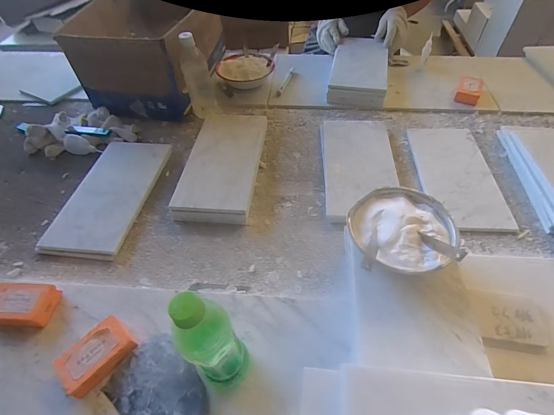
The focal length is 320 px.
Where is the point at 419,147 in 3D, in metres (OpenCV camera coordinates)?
(0.334, -0.141, 0.736)

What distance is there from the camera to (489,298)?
0.487 m

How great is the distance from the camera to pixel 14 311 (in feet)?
1.596

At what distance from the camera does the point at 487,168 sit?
677mm

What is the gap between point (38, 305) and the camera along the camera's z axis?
494mm

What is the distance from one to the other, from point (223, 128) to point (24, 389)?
56.4 cm

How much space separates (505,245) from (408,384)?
0.429 meters

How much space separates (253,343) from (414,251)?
265 mm

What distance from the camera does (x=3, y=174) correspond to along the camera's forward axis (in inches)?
27.54

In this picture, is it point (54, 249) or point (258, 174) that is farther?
point (258, 174)

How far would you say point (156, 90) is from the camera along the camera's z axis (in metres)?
0.874

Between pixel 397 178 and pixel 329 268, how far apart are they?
25.7cm

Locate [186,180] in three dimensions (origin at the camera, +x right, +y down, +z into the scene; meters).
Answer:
(-0.179, -0.053, 0.640)

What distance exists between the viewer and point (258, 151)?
0.712 meters

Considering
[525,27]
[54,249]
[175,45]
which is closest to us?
[54,249]

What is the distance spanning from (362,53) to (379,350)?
830 millimetres

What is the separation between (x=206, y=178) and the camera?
0.640 meters

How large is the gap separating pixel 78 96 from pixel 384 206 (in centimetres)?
89.4

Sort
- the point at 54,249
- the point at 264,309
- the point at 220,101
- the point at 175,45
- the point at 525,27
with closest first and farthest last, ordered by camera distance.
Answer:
the point at 264,309 < the point at 54,249 < the point at 175,45 < the point at 220,101 < the point at 525,27

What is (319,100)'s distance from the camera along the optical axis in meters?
0.864

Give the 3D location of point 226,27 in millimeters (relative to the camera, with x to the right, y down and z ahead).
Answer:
(-246, -889, 1575)

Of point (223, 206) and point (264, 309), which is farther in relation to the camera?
point (223, 206)

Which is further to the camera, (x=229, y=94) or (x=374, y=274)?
(x=229, y=94)
